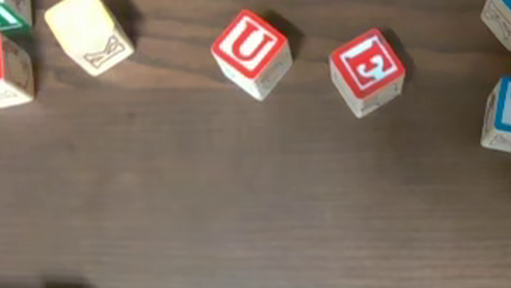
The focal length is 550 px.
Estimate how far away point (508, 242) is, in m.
0.300
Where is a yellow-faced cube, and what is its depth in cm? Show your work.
Pixel: (94, 41)
Endpoints: (63, 49), (113, 16)
Span in the image = √((113 - 63)² + (49 - 16)²) = 60 px
Physical span ≈ 3.1 cm
Depth = focal length · physical span / span in the image = 550 · 3.1 / 60 = 28.4 cm
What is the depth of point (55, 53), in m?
0.323
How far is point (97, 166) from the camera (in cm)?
31.2
